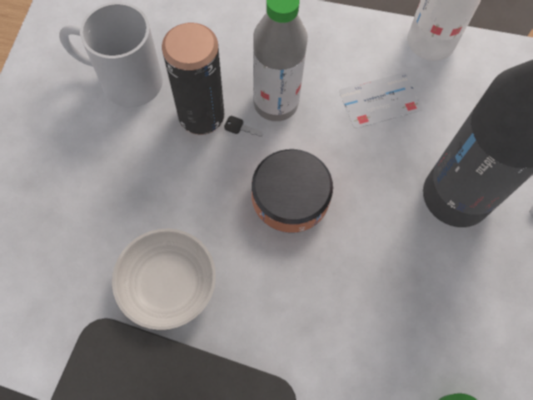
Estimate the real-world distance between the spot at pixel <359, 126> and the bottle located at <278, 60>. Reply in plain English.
About 15.1 cm.
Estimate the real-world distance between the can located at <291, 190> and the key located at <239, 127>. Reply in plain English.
About 11.1 cm.
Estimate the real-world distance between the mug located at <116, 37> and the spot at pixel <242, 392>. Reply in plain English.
About 40.5 cm.
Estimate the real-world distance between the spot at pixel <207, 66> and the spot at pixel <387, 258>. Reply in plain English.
About 26.7 cm.
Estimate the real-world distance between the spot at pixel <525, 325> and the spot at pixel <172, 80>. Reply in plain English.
About 42.6 cm.
